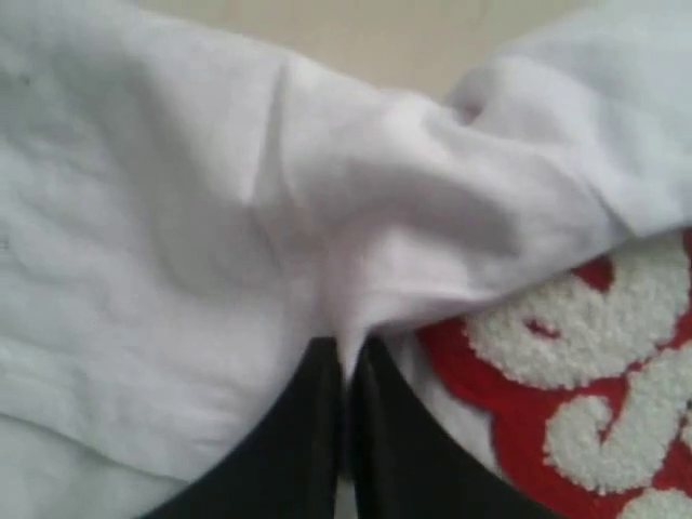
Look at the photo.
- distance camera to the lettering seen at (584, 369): 0.12 m
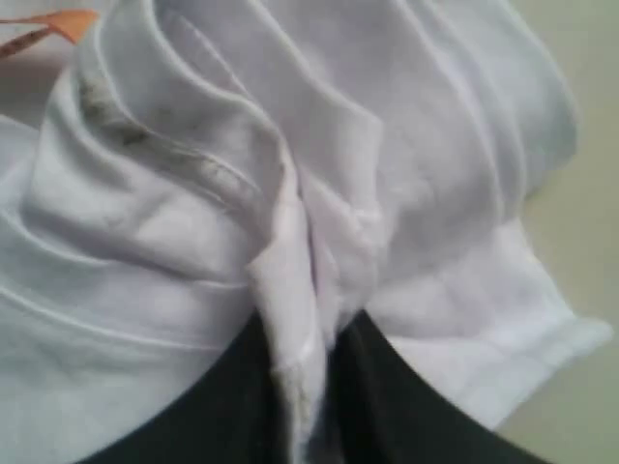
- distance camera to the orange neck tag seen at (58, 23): 0.14 m
